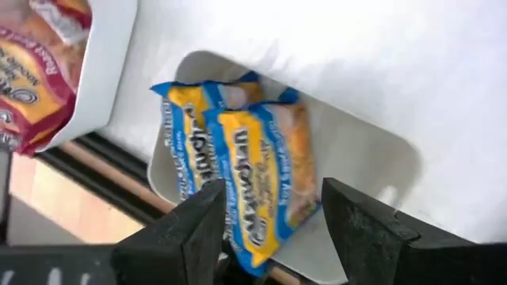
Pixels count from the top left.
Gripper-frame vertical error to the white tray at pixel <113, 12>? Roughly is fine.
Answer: It's 9 centimetres up.
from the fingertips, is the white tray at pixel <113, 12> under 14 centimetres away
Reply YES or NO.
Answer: NO
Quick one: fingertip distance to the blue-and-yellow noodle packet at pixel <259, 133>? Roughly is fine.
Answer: Distance is 9 centimetres.
